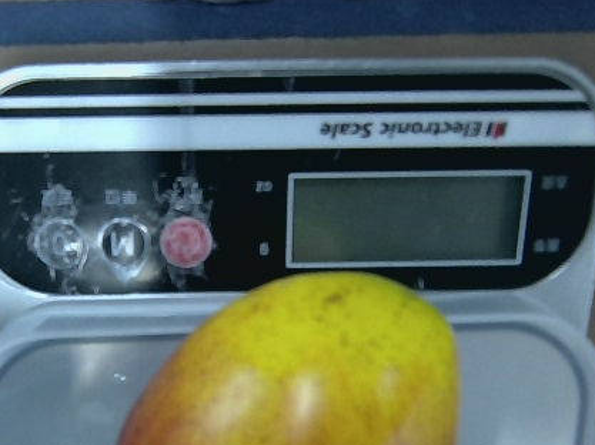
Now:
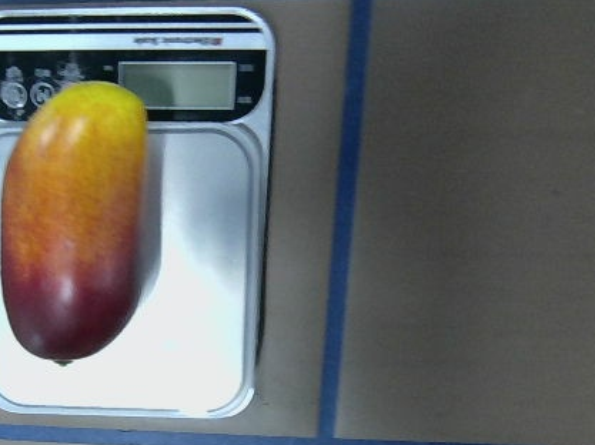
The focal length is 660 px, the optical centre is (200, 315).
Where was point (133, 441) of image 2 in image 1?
out of view
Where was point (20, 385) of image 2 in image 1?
out of view
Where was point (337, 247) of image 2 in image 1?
out of view
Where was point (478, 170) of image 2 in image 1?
out of view
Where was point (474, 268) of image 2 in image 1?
out of view
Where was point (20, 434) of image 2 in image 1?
out of view
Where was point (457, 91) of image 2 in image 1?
out of view
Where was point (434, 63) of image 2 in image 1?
out of view
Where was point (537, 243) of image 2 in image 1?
out of view
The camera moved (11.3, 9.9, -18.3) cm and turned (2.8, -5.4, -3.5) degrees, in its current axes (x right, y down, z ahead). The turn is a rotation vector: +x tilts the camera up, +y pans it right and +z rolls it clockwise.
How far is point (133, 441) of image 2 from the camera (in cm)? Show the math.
Same point in image 1: out of view, so can't triangulate
Estimated depth ≈ 38.8 cm
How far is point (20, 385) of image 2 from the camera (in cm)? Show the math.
Same point in image 1: out of view, so can't triangulate
Estimated depth ≈ 37.1 cm
